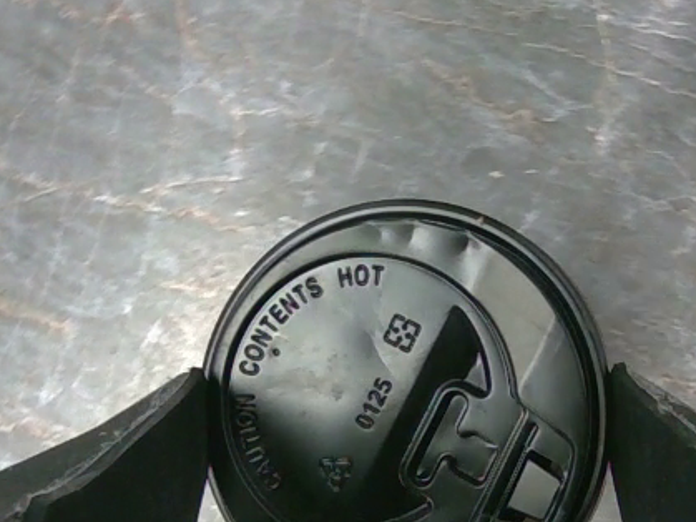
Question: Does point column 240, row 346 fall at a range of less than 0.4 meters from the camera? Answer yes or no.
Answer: yes

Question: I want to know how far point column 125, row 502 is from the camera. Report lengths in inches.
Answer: approx. 4.1 inches

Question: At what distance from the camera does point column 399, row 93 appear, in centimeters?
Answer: approx. 25.9 centimeters

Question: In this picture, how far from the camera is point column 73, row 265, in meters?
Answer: approx. 0.267 meters

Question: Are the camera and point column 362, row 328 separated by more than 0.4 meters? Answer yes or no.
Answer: no

